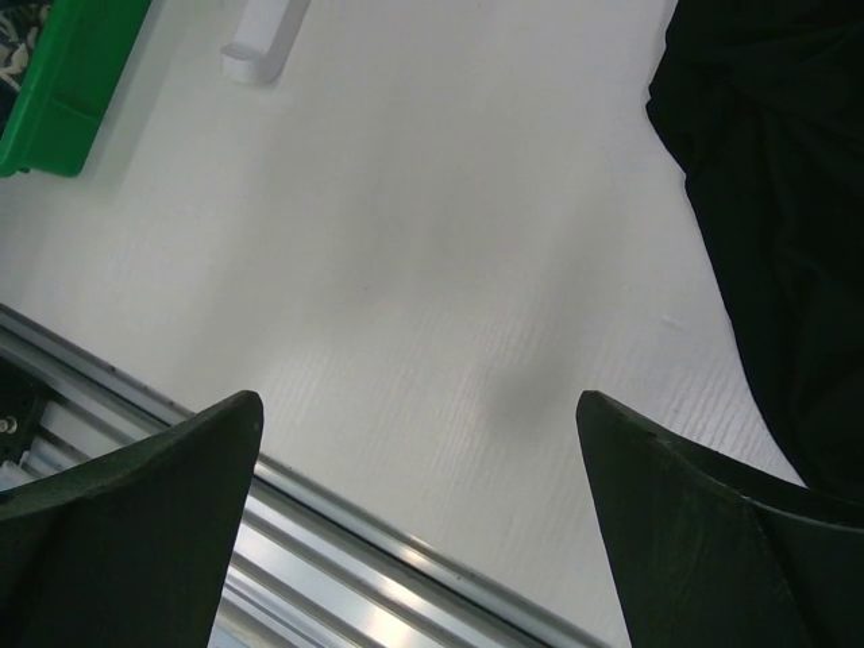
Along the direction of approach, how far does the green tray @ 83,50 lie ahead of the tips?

29.7 centimeters.

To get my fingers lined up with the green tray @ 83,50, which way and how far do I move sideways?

Left: 23.5 centimeters.

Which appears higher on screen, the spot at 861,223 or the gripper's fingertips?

The spot at 861,223.

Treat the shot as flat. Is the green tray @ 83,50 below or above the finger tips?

Above.

